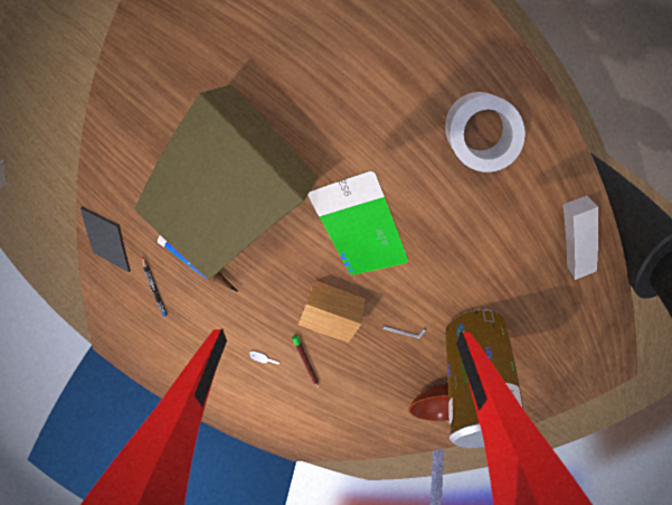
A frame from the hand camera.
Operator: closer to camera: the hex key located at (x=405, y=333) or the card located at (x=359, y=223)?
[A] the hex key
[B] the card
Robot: B
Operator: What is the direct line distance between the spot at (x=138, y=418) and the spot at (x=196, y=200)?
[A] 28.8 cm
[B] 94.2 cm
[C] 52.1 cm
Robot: B
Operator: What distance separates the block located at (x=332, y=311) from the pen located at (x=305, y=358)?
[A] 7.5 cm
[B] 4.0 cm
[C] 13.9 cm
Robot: C
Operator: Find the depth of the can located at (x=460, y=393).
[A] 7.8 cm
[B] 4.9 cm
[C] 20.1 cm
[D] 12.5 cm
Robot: C
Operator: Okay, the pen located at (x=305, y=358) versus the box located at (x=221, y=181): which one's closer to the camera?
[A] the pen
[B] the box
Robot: B
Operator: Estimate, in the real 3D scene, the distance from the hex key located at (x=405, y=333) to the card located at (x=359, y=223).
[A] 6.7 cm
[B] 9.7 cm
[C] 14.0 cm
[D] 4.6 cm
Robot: C
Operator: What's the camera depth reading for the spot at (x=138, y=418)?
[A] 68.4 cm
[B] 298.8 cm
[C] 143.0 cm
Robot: A
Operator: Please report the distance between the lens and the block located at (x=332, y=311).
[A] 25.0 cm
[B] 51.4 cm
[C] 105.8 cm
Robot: A
